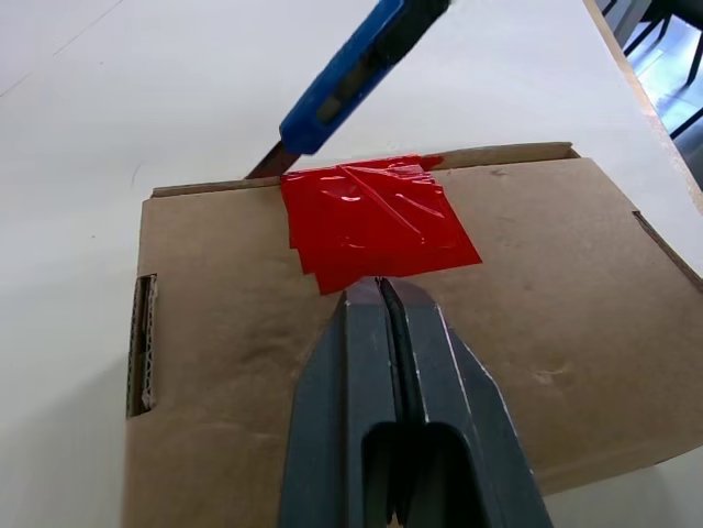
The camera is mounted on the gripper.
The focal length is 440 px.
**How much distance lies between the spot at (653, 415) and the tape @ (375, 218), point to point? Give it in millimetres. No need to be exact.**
~81 mm

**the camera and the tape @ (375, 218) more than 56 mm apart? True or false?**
true

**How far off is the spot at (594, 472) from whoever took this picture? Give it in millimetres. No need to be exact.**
~89 mm

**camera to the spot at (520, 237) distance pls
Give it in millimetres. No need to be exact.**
~125 mm

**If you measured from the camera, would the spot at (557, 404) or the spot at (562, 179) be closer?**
the spot at (557, 404)

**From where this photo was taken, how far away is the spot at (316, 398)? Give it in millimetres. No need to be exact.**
~64 mm

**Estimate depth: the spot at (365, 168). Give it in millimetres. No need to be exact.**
~138 mm

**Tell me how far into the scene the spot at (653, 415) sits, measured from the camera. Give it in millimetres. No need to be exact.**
~93 mm

